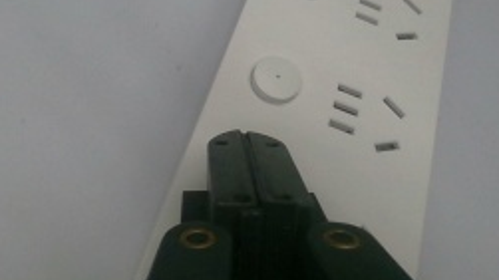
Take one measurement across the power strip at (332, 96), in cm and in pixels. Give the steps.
Physical size ≈ 7.1 cm
Opposite edges: (214, 81), (435, 110)
Apparent size = √((435 − 214)² + (110 − 81)²) = 223 px
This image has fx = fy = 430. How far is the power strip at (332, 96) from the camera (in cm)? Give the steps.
Depth = focal length × physical size / apparent size = 430 × 7.1 / 223 = 13.7 cm
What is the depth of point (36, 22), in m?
0.160
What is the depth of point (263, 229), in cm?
7.4
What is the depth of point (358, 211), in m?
0.119
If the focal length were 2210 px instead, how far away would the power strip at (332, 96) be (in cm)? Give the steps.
Depth = focal length × physical size / apparent size = 2210 × 7.1 / 223 = 70.4 cm
